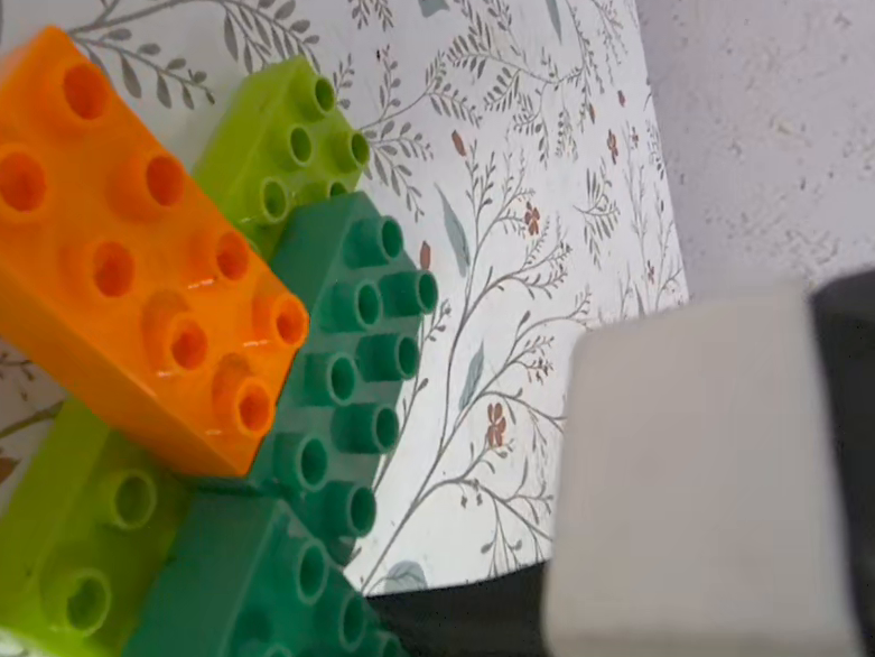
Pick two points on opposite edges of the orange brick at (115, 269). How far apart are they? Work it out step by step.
Physical size: about 3.3 cm
Opposite edges: (38, 364), (189, 179)
Size in the image = sqrt((189 - 38)^2 + (364 - 179)^2) = 239 px
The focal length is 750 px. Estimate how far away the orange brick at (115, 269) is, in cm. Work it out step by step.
Distance from the camera = focal length * physical size / size in the image = 750 * 3.3 / 239 = 10.4 cm
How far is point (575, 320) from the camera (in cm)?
34.0
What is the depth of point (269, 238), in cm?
16.2
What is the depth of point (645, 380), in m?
0.066
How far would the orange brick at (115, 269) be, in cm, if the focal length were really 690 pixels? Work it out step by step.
Distance from the camera = focal length * physical size / size in the image = 690 * 3.3 / 239 = 9.5 cm
